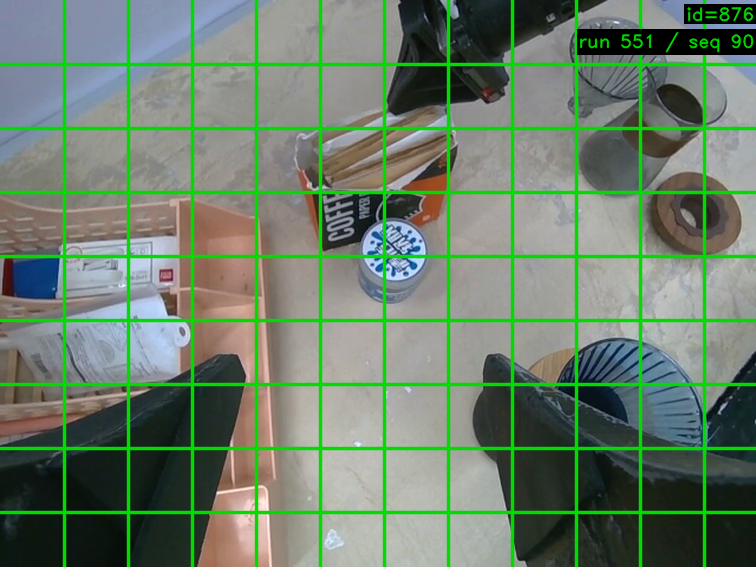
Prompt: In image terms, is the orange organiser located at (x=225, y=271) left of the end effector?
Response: Yes

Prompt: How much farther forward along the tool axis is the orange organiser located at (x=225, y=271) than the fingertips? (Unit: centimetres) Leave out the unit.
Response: 25.1

